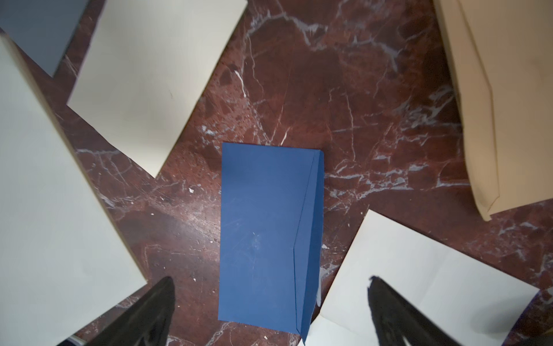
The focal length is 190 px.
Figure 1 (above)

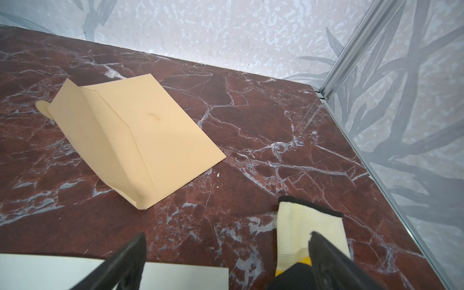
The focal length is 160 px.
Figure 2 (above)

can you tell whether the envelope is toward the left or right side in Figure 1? right
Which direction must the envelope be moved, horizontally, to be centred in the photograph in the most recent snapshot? right
